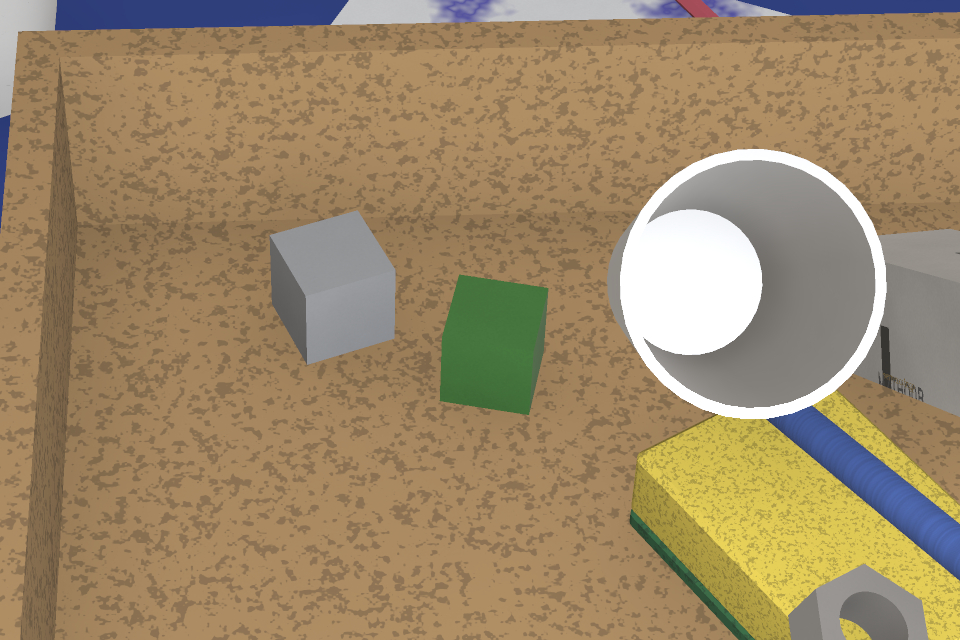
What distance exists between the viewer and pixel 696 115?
81.8 centimetres

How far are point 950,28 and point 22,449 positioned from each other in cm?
33.9

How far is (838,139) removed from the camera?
83.0 cm

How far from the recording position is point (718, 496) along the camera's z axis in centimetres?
71.2

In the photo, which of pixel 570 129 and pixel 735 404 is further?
pixel 570 129

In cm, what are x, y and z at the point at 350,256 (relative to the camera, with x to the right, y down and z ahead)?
(-4.1, -2.0, 78.0)

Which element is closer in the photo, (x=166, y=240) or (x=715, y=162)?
(x=715, y=162)

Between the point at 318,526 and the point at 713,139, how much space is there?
197mm

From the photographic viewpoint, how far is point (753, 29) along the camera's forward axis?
0.803 meters

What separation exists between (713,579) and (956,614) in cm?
7.1

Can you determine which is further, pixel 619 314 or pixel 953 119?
pixel 953 119

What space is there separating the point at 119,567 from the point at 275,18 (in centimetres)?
27.1

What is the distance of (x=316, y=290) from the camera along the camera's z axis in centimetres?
76.8

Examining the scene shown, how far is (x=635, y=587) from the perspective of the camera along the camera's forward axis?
0.727 m

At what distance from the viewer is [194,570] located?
0.725 m

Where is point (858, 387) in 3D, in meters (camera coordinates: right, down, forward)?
(0.121, 0.022, 0.789)

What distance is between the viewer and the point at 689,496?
28.00 inches
